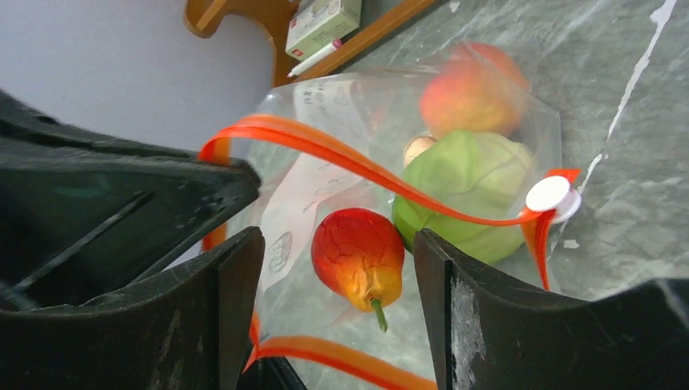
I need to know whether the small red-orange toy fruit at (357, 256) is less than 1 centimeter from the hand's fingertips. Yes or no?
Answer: No
